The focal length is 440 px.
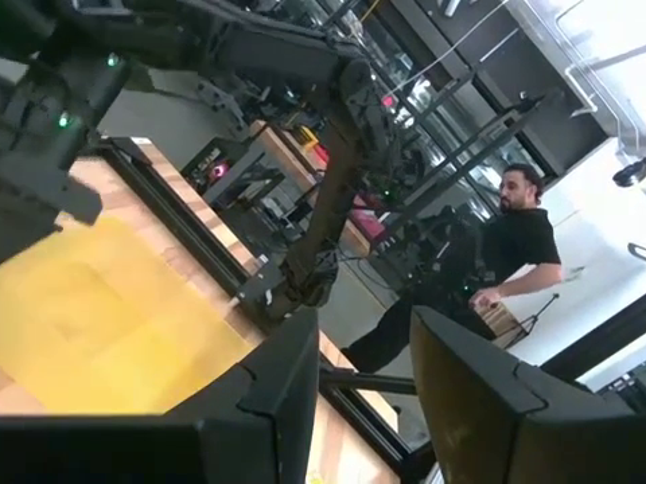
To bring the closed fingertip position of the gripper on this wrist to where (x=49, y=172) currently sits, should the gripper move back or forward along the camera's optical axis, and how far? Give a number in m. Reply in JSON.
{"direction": "forward", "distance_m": 0.149}

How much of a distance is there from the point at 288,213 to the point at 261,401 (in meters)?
3.175

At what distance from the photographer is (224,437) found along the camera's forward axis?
3.8 cm

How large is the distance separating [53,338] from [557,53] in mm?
4637

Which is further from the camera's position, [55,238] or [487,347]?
[55,238]

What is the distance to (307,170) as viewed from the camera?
2019 millimetres

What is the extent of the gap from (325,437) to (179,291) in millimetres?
302

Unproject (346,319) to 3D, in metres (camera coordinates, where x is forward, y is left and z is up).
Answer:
(3.378, -0.185, -0.600)

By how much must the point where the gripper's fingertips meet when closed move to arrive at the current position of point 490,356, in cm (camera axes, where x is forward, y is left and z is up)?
(-3.3, -1.8, 0.0)

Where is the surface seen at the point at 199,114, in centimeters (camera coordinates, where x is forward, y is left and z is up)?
(436.7, 122.3, 126.5)

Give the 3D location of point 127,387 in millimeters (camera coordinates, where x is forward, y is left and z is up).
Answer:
(426, 191, -143)

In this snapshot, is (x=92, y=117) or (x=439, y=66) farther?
(x=439, y=66)

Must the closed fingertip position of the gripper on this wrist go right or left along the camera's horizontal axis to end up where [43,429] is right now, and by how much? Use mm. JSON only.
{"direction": "left", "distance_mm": 34}

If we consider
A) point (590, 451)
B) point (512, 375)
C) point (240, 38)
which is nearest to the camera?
point (590, 451)

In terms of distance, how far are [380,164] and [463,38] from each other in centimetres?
428.0

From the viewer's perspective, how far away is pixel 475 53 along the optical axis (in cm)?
418.6

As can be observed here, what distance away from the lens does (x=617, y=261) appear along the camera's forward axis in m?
4.283

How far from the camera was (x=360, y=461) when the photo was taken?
66.7 cm

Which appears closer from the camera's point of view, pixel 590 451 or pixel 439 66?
pixel 590 451

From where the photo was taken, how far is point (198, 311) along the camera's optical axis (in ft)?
1.941

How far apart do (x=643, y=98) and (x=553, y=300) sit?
2.138 meters

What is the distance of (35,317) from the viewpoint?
39.9 cm

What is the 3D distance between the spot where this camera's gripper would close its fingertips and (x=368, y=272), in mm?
4004

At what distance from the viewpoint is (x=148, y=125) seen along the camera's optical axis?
320.1 cm

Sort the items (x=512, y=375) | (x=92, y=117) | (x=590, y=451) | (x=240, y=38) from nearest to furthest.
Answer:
(x=590, y=451) < (x=512, y=375) < (x=92, y=117) < (x=240, y=38)

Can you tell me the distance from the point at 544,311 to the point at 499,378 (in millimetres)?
5301

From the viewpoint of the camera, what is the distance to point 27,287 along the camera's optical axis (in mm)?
415
